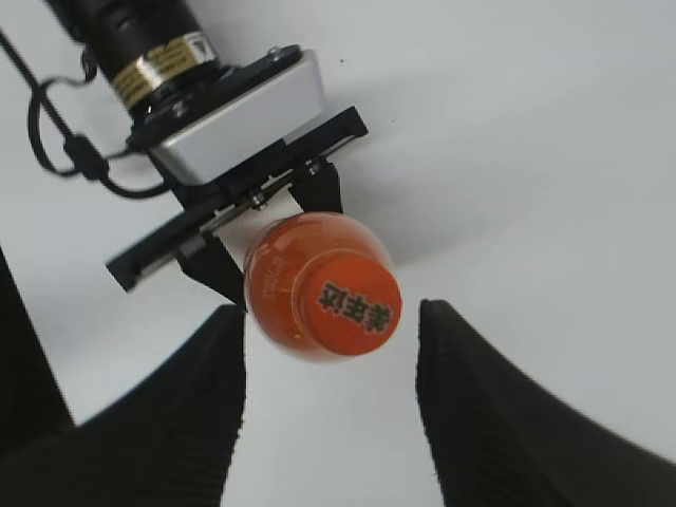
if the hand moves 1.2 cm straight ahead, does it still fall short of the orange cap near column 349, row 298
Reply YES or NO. YES.
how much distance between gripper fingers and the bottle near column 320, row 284 Around 2.9 cm.
